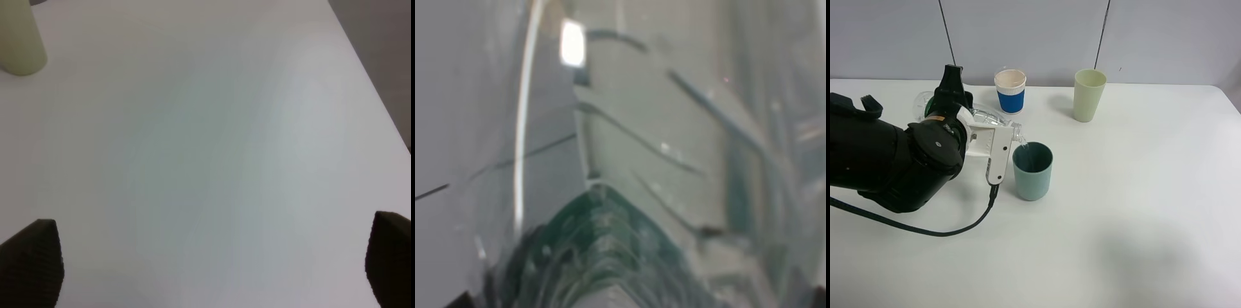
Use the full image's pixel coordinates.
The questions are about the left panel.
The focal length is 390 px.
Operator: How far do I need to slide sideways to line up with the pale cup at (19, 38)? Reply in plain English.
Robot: The left/right gap between the gripper fingers and the pale cup at (19, 38) measures 21.2cm to the left.
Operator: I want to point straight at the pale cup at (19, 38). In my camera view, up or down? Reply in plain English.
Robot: In the wrist camera image, pointing straight at the pale cup at (19, 38) requires the gripper to move up.
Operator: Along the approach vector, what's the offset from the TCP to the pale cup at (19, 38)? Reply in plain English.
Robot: The approach depth from the fingertips to the pale cup at (19, 38) is about 39.1cm.
